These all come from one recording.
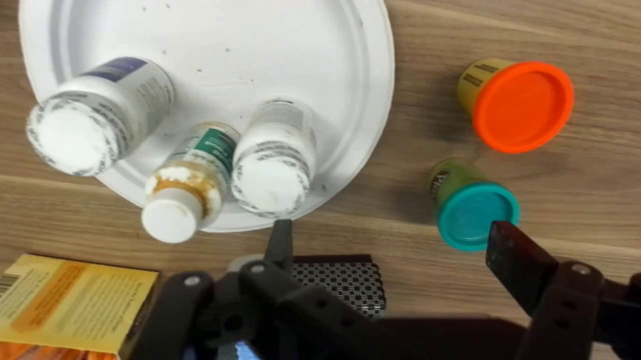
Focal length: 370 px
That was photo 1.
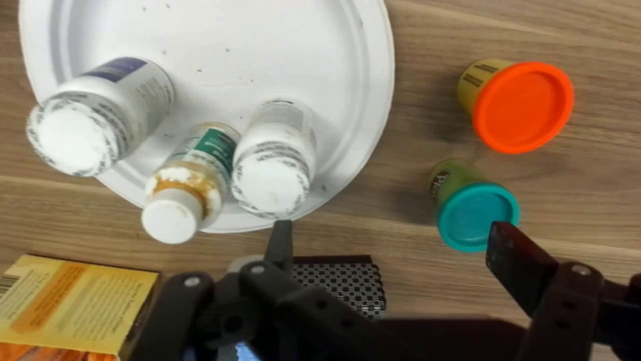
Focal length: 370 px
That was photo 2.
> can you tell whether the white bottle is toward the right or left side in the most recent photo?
left
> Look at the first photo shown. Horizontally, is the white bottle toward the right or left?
left
